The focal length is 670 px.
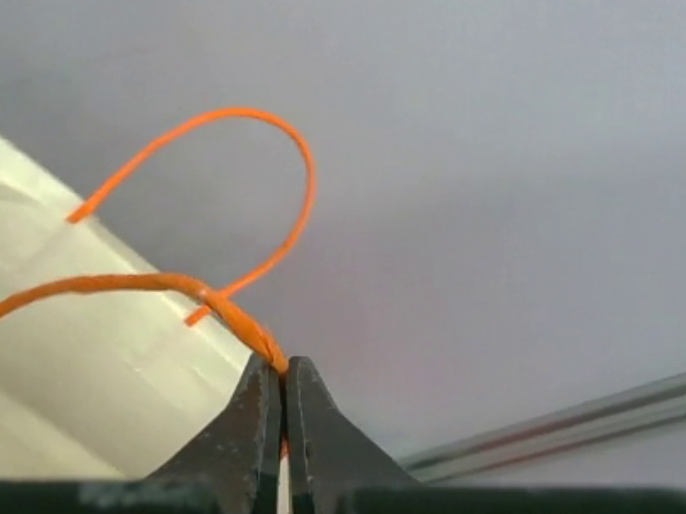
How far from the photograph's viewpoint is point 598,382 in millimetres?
581

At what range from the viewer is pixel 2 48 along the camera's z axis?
1.330ft

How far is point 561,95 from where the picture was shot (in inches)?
15.08

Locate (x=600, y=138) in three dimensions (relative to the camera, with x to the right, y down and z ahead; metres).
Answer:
(0.149, -0.069, 0.401)

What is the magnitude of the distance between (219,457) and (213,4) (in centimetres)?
32.9

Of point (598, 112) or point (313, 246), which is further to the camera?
point (313, 246)

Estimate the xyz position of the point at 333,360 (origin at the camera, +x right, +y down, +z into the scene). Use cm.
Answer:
(-1.0, 9.7, 62.1)

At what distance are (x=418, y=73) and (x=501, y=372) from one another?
0.309 metres

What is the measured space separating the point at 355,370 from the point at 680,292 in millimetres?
279

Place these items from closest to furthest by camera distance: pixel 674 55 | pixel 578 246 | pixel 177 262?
pixel 674 55, pixel 578 246, pixel 177 262

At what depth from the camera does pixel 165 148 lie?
0.451m

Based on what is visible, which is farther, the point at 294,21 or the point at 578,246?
the point at 578,246

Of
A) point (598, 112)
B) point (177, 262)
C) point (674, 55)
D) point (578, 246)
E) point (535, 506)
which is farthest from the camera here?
point (177, 262)

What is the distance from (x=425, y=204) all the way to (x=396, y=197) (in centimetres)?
2.0

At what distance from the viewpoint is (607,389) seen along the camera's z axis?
588 millimetres

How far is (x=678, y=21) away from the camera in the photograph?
1.134ft

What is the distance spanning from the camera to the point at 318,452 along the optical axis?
0.284 feet

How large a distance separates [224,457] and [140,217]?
1.470 ft

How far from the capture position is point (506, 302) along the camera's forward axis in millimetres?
521

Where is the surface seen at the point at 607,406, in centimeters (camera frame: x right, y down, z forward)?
(23.0, 13.1, 59.4)

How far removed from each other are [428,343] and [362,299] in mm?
77

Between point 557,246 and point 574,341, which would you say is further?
point 574,341

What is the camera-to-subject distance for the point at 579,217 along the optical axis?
447mm
